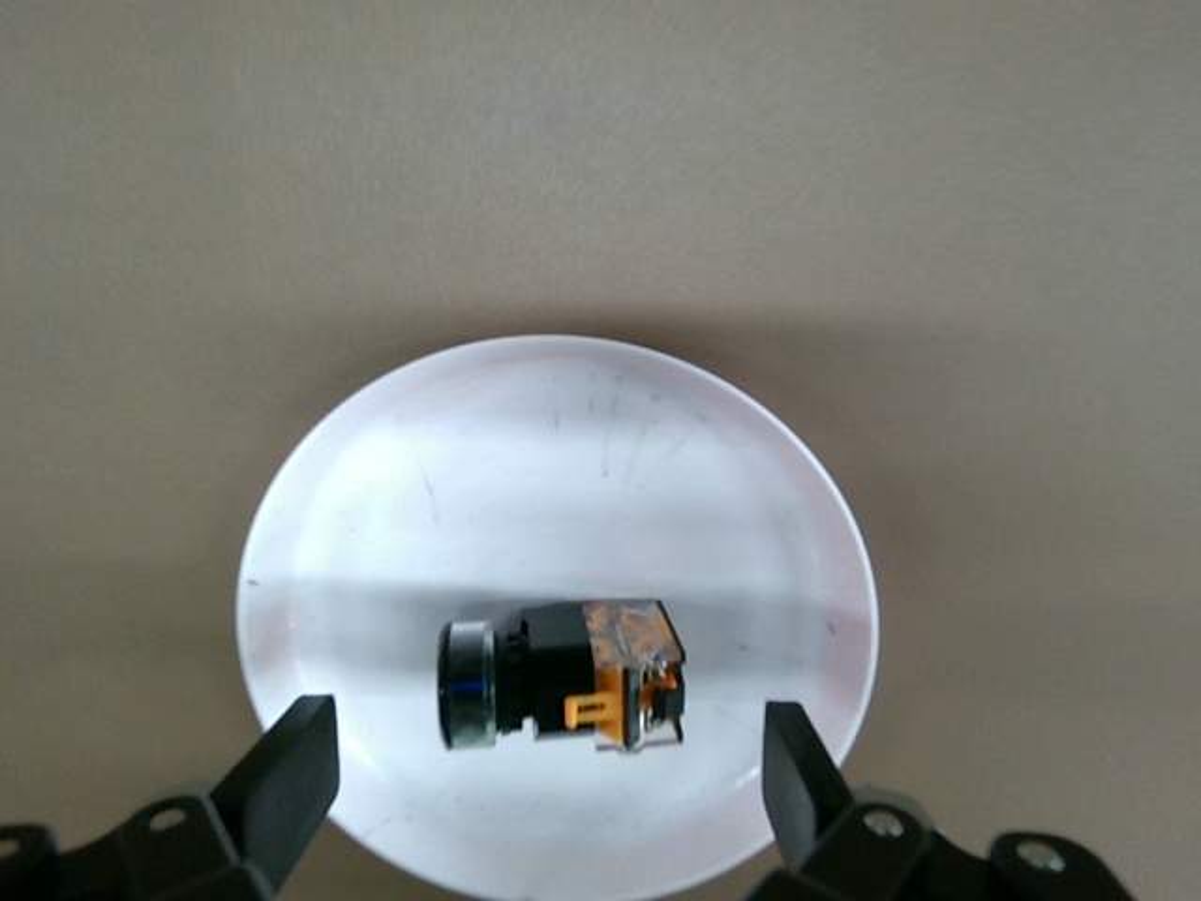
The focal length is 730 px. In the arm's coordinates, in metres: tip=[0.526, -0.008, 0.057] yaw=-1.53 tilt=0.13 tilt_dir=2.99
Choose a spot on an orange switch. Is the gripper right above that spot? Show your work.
Orange switch: pixel (562, 680)
Where the gripper would land: (567, 639)
Gap right in the picture: about 0.000 m
Gap up in the picture: about -0.009 m
Picture right, in the arm's axes = (cos(yaw), sin(yaw)) = (cos(-1.53), sin(-1.53)) = (0.041, -0.999)
Picture up, in the arm's axes = (-sin(yaw), cos(yaw)) = (0.999, 0.041)
Move = gap right * picture right + gap up * picture up = 0.000 * (0.041, -0.999) + (-0.009) * (0.999, 0.041) = (-0.009, 0.000) m
New position = tip + move = (0.526, -0.008) + (-0.009, 0.000) = (0.517, -0.008) m
Distance to move = sqrt((-0.009)^2 + 0.000^2) = 0.009 m
Lined up (within 0.02 m)? 0.009 < 0.02, so yes
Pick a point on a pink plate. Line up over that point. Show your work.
Pink plate: pixel (563, 507)
Where the gripper would land: (567, 639)
Gap right in the picture: about -0.002 m
Gap up in the picture: about 0.030 m
Picture right, in the arm's axes = (cos(yaw), sin(yaw)) = (cos(-1.53), sin(-1.53)) = (0.041, -0.999)
Picture up, in the arm's axes = (-sin(yaw), cos(yaw)) = (0.999, 0.041)
Move = gap right * picture right + gap up * picture up = -0.002 * (0.041, -0.999) + 0.030 * (0.999, 0.041) = (0.030, 0.003) m
New position = tip + move = (0.526, -0.008) + (0.030, 0.003) = (0.556, -0.005) m
Distance to move = sqrt(0.030^2 + 0.003^2) = 0.030 m
Lined up before moving (within 0.02 m)? 0.030 >= 0.02, so no
